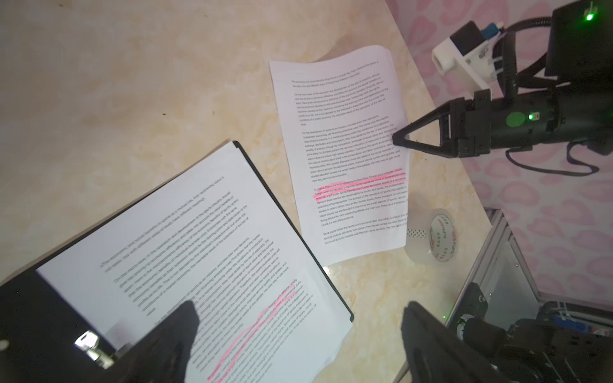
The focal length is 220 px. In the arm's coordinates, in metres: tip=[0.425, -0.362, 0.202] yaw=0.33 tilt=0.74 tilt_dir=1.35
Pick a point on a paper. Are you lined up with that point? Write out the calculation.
Paper: at (339, 104)
Going straight down, the gripper lands at: (229, 258)
Error right in the image: about 0.170 m
Error up in the image: about 0.228 m
Image right, in the arm's axes = (cos(yaw), sin(yaw)) = (cos(0.33), sin(0.33)) = (0.946, 0.324)
Image up, in the arm's axes = (-sin(yaw), cos(yaw)) = (-0.324, 0.946)
Move = error right * image right + error up * image up = 0.170 * (0.946, 0.324) + 0.228 * (-0.324, 0.946) = (0.087, 0.271) m
Target = tip + move = (0.425, -0.362) + (0.087, 0.271) = (0.512, -0.091) m
Length of the move = sqrt(0.087^2 + 0.271^2) = 0.285 m
Lined up (within 0.02 m)? 0.285 >= 0.02, so no
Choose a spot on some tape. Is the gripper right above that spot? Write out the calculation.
Tape: at (431, 248)
Going straight down, the gripper lands at: (229, 258)
Error right in the image: about 0.323 m
Error up in the image: about 0.001 m
Image right, in the arm's axes = (cos(yaw), sin(yaw)) = (cos(0.33), sin(0.33)) = (0.946, 0.324)
Image up, in the arm's axes = (-sin(yaw), cos(yaw)) = (-0.324, 0.946)
Move = error right * image right + error up * image up = 0.323 * (0.946, 0.324) + 0.001 * (-0.324, 0.946) = (0.305, 0.106) m
Target = tip + move = (0.425, -0.362) + (0.305, 0.106) = (0.730, -0.256) m
Length of the move = sqrt(0.305^2 + 0.106^2) = 0.323 m
Lined up (within 0.02 m)? 0.323 >= 0.02, so no
